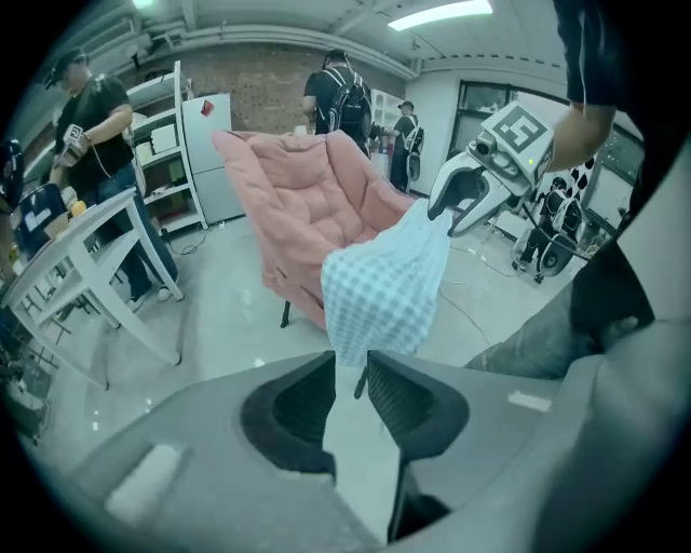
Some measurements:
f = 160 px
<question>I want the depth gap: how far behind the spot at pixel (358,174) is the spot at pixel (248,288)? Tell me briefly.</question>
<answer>33.5 centimetres farther.</answer>
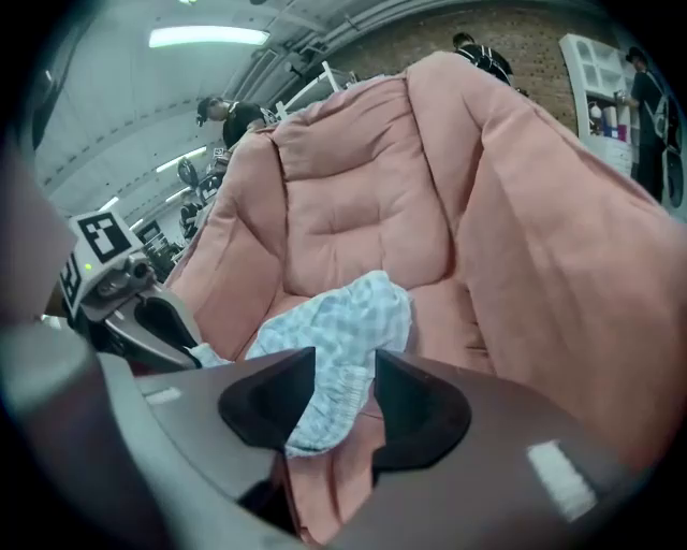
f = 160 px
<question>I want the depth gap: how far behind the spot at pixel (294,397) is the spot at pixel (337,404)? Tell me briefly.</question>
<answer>8.9 centimetres farther.</answer>
